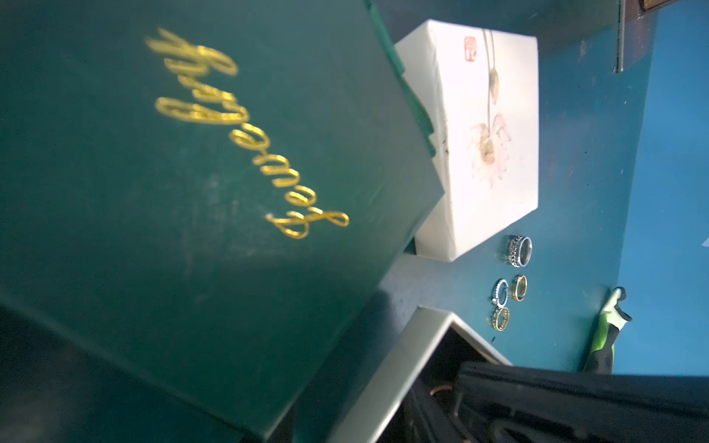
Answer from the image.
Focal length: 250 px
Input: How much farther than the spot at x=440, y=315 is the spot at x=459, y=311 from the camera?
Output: About 2.7 inches.
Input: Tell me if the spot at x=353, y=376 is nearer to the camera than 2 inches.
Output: No.
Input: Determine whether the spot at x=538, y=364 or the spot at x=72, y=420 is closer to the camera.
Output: The spot at x=72, y=420.
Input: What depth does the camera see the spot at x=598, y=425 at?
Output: About 2.4 inches.
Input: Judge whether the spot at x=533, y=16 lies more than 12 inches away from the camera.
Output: No.
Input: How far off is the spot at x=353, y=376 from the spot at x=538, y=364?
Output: About 9.1 inches.
